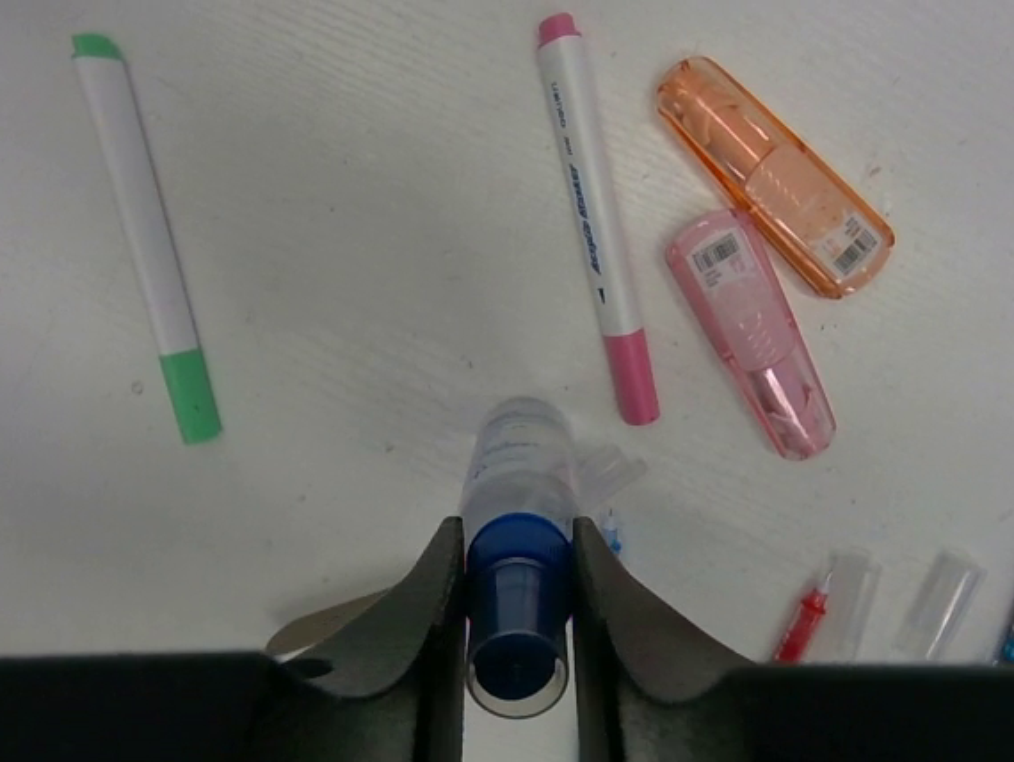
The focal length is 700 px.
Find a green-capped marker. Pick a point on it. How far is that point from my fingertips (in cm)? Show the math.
Where the fingertips would meet: pixel (523, 520), depth ≈ 14.9 cm
Green-capped marker: pixel (143, 232), depth ≈ 21.3 cm
Ahead = object depth - fingertip depth = 21.3 - 14.9 = 6.4 cm
Right of the fingertips ≈ -11.8 cm
Down from the fingertips ≈ -8.1 cm
Total distance = sqrt(ahead^2 + right^2 + down^2) = sqrt(6.4^2 + (-11.8)^2 + (-8.1)^2) = 15.7 cm
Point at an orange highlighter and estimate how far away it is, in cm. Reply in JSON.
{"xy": [776, 173], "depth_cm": 20.1}
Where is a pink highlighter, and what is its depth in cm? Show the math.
Position in the image: (751, 330)
Opposite edges: (696, 219), (823, 449)
Apparent size = sqrt((823 - 696)^2 + (449 - 219)^2) = 263 px
Actual size ≈ 8.5 cm
Depth = focal length * actual size / apparent size = 700 * 8.5 / 263 = 22.6 cm
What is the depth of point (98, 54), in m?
0.199
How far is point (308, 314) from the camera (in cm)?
22.5
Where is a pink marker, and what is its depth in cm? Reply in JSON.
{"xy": [595, 214], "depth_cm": 21.0}
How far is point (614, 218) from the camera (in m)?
0.212
